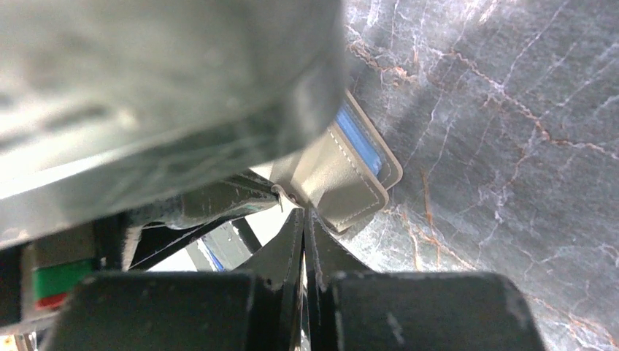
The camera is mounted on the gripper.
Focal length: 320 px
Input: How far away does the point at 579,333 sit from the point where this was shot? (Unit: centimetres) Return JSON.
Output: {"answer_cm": 10.0}
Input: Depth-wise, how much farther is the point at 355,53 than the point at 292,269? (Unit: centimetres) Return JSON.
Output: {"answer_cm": 5.6}
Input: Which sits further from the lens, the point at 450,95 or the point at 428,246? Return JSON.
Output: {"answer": "point at 428,246"}
